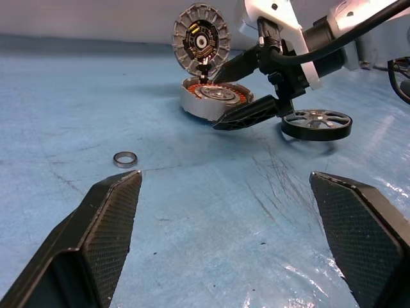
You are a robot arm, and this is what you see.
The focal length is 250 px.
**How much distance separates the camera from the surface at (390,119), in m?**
I'd say 0.452 m.

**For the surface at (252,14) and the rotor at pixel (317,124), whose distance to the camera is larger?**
The farther one is the rotor at pixel (317,124).

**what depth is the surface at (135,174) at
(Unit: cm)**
Approximately 10.0 cm.

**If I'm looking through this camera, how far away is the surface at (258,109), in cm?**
26.0 cm or so.

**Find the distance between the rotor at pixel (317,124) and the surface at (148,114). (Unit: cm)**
Estimated: 20.7 cm.

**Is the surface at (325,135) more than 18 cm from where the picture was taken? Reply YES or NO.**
YES

